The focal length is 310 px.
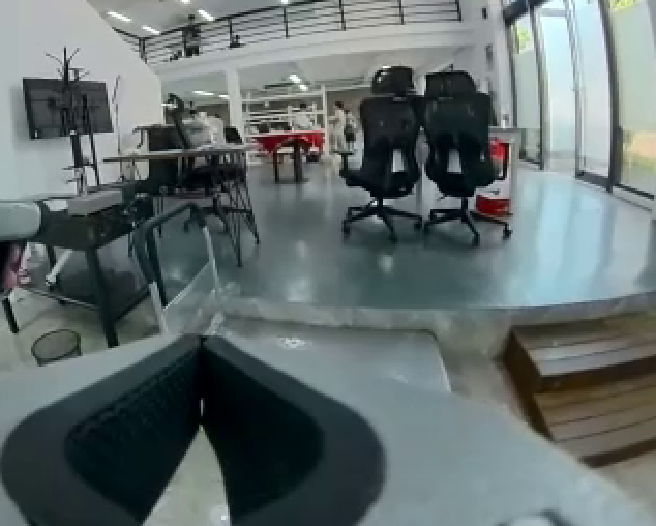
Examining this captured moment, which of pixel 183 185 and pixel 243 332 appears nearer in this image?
pixel 243 332

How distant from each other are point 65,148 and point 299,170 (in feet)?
10.744

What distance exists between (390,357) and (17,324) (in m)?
2.252

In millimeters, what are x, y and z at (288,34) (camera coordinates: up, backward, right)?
(5007, -5859, -520)

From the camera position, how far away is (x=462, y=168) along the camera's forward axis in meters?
2.120

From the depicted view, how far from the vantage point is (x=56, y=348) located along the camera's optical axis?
110.4 cm

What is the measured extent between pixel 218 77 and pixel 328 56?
2589 mm

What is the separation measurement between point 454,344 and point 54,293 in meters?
2.108

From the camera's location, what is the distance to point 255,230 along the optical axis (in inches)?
92.23

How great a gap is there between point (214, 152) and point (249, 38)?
623.5cm

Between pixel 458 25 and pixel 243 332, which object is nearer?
pixel 243 332

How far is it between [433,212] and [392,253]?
84.0cm

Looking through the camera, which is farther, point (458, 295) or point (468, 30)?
point (468, 30)

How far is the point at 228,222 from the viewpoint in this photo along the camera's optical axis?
100.26 inches

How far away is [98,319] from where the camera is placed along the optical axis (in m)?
1.701

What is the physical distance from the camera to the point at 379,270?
197.6 cm

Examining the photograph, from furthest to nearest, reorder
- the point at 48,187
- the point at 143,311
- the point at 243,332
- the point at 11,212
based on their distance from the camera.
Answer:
the point at 48,187 > the point at 143,311 > the point at 243,332 > the point at 11,212

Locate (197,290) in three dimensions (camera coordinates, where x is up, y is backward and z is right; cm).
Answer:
(-13.7, -127.9, -54.0)

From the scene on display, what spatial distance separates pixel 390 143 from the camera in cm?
217.6

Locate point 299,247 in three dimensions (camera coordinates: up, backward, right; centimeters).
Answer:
(10.7, -229.6, -20.1)

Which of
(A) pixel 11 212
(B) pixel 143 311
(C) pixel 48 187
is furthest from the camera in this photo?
(C) pixel 48 187

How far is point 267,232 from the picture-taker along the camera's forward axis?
2.535 meters

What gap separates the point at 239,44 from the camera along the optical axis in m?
5.778
